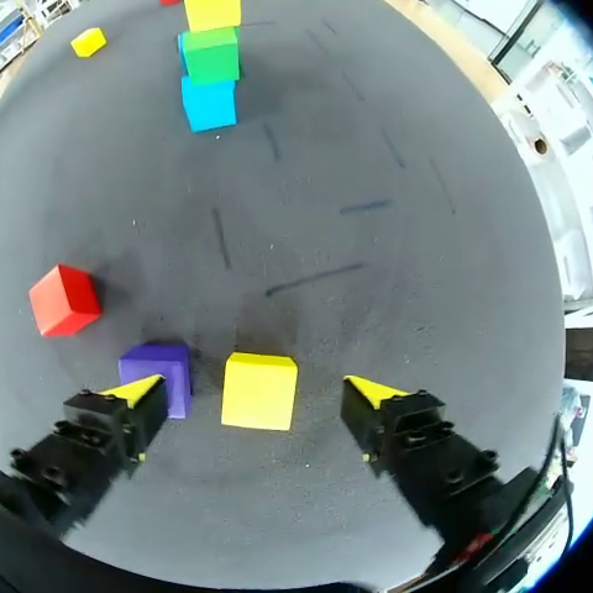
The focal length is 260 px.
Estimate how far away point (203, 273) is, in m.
0.138
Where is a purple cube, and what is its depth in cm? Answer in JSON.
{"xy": [145, 361], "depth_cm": 10.6}
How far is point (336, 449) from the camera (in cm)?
12.8
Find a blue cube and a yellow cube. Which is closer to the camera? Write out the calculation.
Blue cube: at (210, 104), depth: about 12.8 cm
Yellow cube: at (260, 388), depth: about 10.0 cm
Depths: 10.0 < 12.8
Answer: yellow cube
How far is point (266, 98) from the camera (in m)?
0.151
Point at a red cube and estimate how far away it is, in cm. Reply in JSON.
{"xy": [64, 302], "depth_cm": 10.4}
